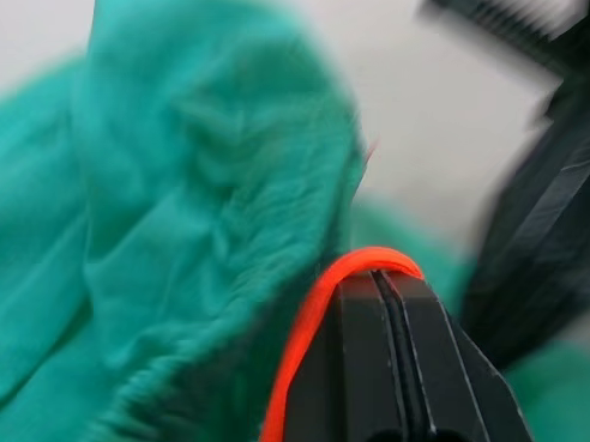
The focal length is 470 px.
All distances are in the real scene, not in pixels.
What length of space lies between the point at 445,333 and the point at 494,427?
14 millimetres

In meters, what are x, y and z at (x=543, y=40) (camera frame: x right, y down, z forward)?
(0.068, -0.049, 0.126)

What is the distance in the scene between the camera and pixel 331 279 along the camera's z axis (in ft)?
0.273

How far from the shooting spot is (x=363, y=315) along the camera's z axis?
6.9 centimetres

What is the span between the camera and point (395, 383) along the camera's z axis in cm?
5.9

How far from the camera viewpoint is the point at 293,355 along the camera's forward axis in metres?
0.078

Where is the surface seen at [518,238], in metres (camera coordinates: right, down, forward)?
(0.043, 0.003, 0.087)

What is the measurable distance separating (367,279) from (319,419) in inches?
1.11

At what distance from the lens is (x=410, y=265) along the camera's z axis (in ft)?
0.281

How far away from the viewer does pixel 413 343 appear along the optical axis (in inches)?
2.54

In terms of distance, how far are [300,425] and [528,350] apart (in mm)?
54

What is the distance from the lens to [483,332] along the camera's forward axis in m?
0.086

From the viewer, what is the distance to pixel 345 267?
8.5 cm

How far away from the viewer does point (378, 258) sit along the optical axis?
87 mm

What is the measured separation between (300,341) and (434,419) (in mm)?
29

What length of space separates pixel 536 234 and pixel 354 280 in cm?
3.7

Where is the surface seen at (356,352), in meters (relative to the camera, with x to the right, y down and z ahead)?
(0.008, 0.018, 0.063)
